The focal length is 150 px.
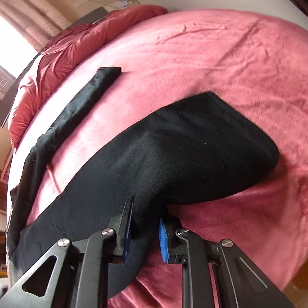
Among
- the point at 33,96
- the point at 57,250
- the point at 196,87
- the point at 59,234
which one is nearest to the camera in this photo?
the point at 57,250

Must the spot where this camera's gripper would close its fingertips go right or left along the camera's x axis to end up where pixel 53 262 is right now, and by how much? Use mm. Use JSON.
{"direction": "left", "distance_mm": 47}

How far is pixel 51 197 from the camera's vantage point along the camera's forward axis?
0.253 m

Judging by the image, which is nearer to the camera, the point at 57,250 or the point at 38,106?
the point at 57,250

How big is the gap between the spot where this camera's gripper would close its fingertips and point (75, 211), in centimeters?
13.5

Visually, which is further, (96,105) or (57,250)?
(96,105)

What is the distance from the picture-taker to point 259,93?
0.660ft

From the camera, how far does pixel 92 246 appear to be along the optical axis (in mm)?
62

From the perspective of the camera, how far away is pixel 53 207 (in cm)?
21.2

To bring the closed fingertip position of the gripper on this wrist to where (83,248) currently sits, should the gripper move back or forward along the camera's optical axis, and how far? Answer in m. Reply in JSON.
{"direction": "back", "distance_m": 0.062}

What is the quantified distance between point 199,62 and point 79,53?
1.024 metres

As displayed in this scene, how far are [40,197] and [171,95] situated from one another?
0.391 meters

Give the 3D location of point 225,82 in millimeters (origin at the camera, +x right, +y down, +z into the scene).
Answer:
(142, -142, 239)

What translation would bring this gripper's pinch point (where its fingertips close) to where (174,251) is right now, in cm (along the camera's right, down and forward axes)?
(1.9, 0.6, -5.8)

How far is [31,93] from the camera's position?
0.768 metres

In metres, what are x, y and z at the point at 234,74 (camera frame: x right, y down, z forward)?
(0.171, -0.170, 0.242)

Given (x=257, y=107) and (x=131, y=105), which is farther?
(x=131, y=105)

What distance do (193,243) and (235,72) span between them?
328mm

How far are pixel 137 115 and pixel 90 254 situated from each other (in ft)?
0.828

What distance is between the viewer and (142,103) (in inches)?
11.29

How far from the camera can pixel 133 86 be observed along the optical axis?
0.332m

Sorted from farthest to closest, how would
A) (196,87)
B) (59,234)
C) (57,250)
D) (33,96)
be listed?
(33,96) > (196,87) > (59,234) > (57,250)

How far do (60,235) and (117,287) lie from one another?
133mm

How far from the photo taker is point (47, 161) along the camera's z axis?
315 millimetres

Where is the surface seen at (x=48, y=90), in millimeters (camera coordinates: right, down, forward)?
(-809, -525, 843)

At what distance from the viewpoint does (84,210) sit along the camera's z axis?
182 mm

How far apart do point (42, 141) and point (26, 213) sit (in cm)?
21.5
